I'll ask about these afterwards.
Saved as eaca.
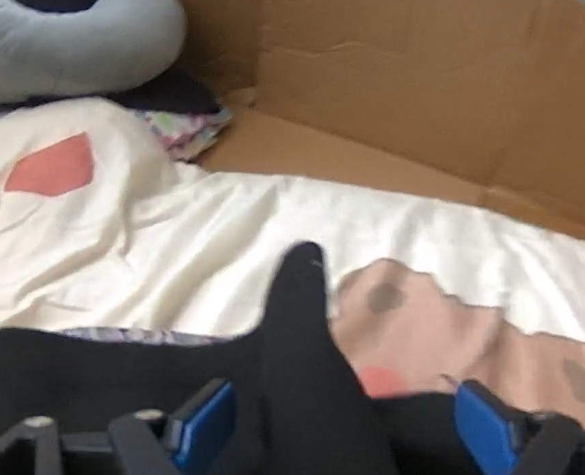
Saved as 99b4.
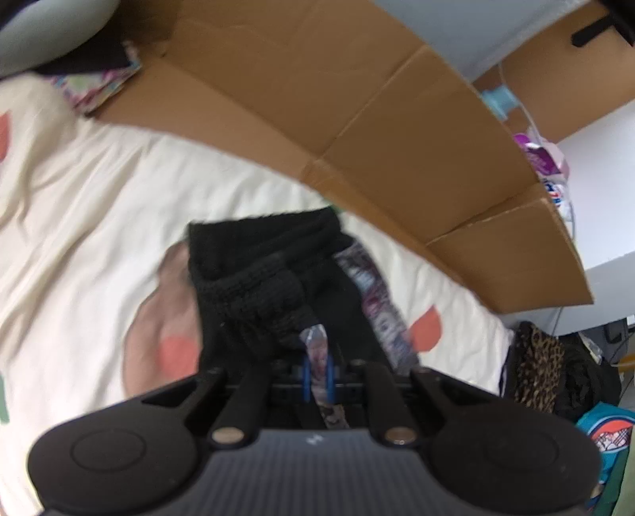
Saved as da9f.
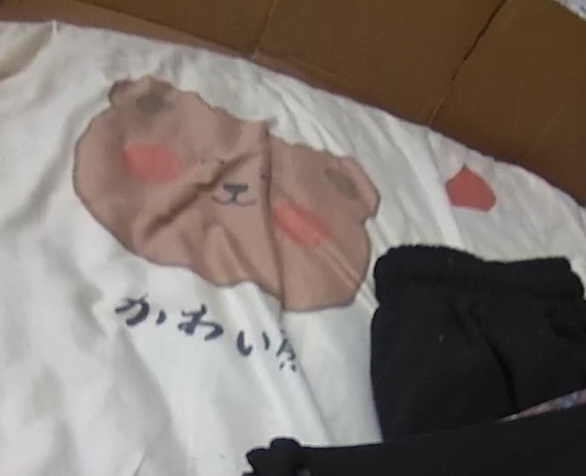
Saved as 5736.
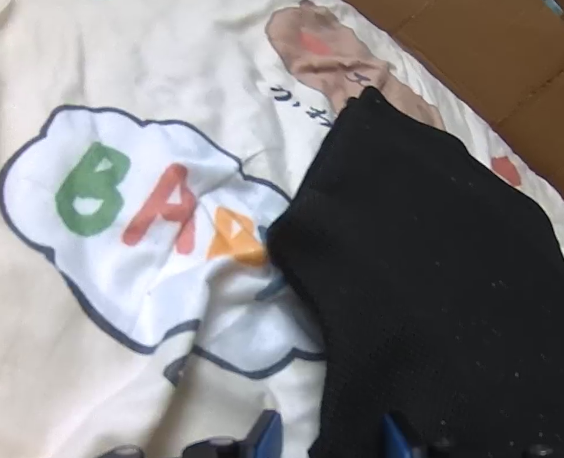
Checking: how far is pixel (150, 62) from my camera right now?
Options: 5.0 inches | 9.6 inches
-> 9.6 inches
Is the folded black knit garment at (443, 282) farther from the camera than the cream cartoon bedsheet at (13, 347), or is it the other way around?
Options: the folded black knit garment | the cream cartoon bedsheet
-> the folded black knit garment
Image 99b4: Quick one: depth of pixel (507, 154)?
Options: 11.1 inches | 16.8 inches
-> 11.1 inches
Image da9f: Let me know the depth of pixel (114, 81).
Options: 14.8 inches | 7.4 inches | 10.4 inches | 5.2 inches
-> 14.8 inches
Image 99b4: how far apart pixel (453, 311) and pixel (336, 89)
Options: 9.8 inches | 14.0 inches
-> 14.0 inches
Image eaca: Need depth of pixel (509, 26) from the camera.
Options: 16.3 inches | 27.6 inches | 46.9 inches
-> 16.3 inches
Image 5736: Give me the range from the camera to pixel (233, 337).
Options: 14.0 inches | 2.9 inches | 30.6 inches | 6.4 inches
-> 6.4 inches
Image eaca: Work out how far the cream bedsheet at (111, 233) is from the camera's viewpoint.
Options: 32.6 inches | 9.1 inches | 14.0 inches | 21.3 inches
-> 14.0 inches
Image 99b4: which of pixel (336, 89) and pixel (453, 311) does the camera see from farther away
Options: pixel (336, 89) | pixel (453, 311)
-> pixel (453, 311)
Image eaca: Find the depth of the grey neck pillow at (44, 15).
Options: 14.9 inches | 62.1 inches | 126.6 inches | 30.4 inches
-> 14.9 inches
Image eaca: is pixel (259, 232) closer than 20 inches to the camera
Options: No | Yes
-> Yes
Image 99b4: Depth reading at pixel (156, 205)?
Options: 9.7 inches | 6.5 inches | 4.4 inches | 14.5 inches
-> 9.7 inches
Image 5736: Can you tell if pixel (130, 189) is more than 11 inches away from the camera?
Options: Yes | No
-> No
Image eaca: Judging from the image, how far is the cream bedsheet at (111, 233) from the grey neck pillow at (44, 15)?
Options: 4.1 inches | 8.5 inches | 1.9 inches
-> 8.5 inches
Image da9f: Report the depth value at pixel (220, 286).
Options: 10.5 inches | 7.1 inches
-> 10.5 inches
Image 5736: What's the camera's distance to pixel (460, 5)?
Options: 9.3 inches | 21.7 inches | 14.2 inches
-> 21.7 inches
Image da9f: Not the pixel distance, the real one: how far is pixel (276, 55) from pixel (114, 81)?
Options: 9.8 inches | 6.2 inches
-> 9.8 inches
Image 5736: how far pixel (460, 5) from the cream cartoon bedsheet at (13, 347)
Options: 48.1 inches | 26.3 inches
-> 26.3 inches
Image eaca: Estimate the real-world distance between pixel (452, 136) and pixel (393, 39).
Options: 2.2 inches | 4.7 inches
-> 4.7 inches
